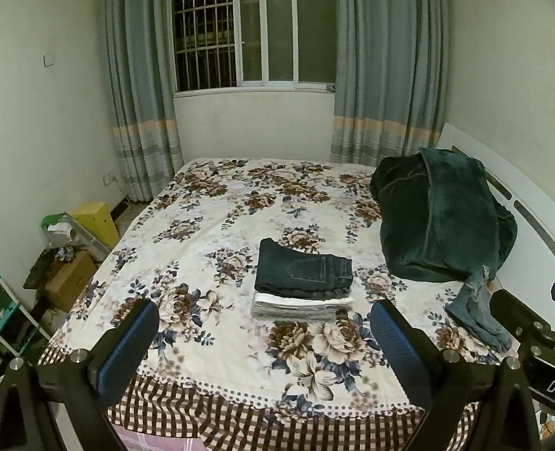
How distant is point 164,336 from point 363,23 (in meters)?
2.030

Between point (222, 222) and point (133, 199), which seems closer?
point (222, 222)

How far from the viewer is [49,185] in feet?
4.147

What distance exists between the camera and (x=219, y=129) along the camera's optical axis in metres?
1.937

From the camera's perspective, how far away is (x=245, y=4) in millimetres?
1435

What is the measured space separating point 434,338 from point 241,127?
1.864m

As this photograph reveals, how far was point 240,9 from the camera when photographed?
1471 mm

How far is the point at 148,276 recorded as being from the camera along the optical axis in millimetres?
908

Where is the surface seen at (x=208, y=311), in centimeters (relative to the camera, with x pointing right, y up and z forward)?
(-22.9, -28.9, 80.4)

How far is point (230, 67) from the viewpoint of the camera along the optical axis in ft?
5.987

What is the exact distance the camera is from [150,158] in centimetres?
198.2

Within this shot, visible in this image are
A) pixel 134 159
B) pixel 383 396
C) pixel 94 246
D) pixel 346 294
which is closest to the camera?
pixel 383 396

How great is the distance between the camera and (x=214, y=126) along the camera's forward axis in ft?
6.336

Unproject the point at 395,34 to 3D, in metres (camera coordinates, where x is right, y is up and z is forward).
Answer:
(0.844, 1.312, 1.269)

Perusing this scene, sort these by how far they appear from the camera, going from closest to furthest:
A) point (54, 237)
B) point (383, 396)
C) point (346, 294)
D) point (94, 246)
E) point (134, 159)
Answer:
point (383, 396) → point (346, 294) → point (54, 237) → point (94, 246) → point (134, 159)

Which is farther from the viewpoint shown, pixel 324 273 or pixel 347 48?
pixel 347 48

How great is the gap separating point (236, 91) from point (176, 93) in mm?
549

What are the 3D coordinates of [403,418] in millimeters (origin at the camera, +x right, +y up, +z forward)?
(362, -533, 501)

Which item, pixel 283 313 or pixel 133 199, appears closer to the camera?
pixel 283 313

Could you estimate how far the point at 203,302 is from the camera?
0.831 m

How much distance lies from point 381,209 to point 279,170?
2.411 ft

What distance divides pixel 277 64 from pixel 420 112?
1.143 m

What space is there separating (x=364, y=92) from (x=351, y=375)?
169.2 centimetres
